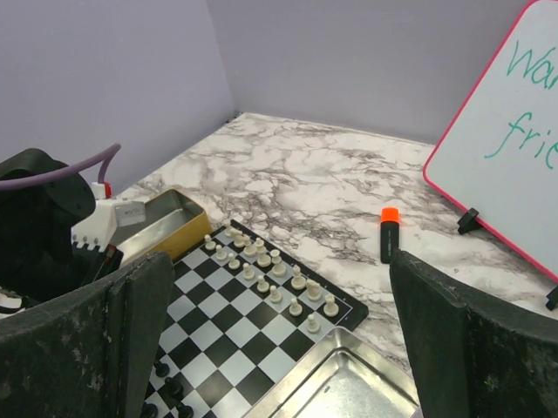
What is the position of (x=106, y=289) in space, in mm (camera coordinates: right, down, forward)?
(-46, 22, 103)

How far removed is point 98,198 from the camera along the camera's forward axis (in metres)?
0.44

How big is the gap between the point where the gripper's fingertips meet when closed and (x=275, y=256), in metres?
0.35

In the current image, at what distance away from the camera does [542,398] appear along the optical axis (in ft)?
0.19

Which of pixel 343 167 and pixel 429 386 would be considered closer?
pixel 429 386

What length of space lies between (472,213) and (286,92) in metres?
0.55

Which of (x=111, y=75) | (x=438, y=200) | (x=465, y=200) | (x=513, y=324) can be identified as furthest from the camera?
(x=111, y=75)

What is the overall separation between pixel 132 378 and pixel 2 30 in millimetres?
732

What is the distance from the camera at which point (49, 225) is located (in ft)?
1.13

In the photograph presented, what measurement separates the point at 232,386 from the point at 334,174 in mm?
428

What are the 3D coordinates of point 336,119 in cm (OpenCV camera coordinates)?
(13.2, -20.5, 86.7)

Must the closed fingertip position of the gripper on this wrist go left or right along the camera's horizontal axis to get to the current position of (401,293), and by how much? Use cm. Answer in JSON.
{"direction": "right", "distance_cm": 4.3}

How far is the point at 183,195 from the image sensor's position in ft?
2.20

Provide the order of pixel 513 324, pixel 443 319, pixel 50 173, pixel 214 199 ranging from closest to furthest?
pixel 513 324 → pixel 443 319 → pixel 50 173 → pixel 214 199

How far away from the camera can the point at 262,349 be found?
0.43 meters

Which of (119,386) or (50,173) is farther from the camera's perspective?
(50,173)

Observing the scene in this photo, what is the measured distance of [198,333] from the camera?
18.47 inches

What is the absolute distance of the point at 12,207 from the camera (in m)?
0.31

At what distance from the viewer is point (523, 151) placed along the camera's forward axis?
48.5cm

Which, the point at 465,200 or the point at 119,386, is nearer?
the point at 119,386

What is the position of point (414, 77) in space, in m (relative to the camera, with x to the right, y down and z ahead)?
(0.251, -0.244, 0.691)

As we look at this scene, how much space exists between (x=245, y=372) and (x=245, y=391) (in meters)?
0.02

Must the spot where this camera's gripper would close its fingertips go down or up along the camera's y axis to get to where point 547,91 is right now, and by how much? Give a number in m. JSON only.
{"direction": "up", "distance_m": 0.171}

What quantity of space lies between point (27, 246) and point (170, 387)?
0.20 metres

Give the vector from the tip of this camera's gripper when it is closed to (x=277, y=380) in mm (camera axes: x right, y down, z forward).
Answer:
(-1, 164, 256)

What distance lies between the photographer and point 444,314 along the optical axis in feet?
0.31

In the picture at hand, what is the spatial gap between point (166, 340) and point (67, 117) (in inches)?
19.90
